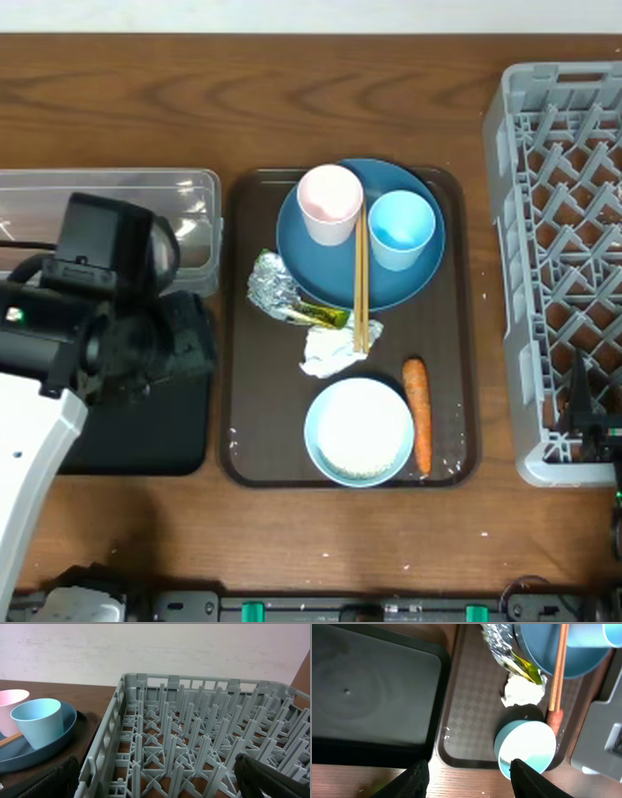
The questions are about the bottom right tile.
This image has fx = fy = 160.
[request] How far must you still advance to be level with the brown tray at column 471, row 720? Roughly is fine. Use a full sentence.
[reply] Counting only the direction the gripper points, the brown tray at column 471, row 720 is ahead of the jaw tips by 18 cm.
